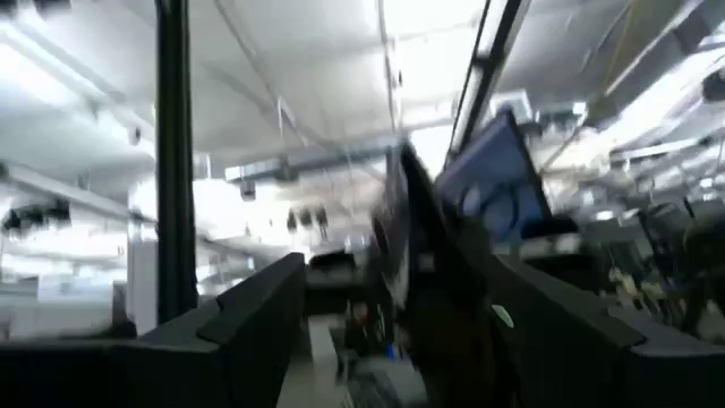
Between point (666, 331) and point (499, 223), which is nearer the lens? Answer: point (666, 331)
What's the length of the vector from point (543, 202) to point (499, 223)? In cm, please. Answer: roughly 12.9 cm
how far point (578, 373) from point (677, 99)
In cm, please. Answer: My estimate is 494.9 cm.
